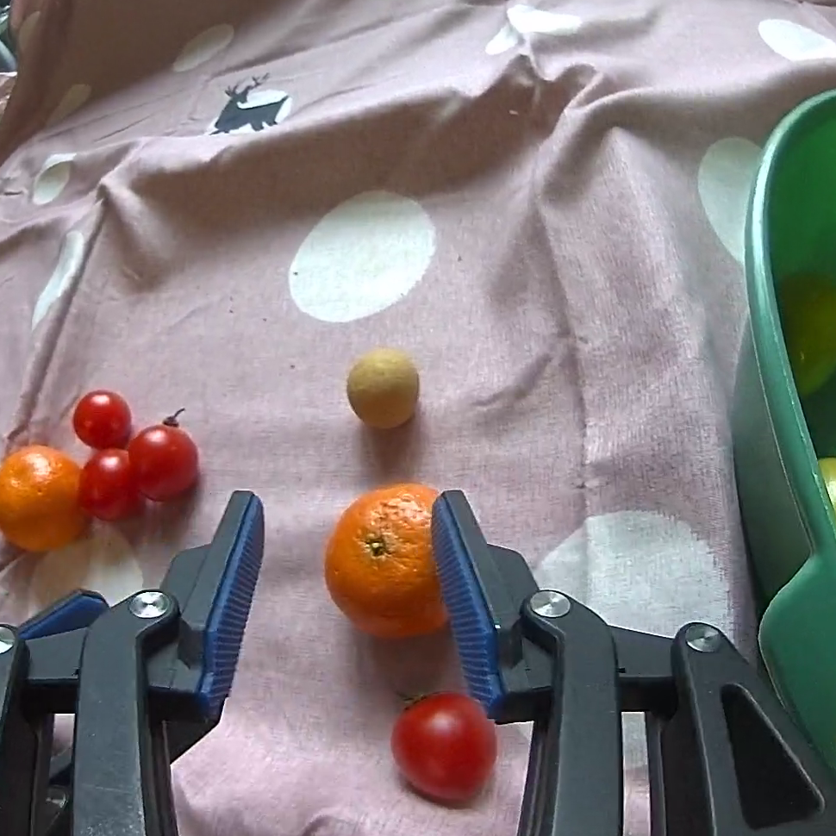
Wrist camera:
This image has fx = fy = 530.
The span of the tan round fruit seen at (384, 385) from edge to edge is 2.4 centimeters.
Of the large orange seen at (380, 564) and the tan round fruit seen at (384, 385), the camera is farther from the tan round fruit.
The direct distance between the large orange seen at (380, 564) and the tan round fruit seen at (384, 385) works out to 6.4 centimeters.
